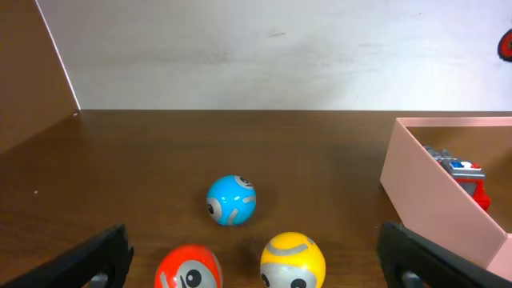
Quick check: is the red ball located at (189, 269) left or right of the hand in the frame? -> Left
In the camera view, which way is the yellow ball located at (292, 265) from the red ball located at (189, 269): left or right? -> Right
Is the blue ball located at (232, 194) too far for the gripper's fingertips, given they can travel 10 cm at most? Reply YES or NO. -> YES
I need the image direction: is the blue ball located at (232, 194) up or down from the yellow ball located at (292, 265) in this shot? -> Up
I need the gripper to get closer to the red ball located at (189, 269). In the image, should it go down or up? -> Down
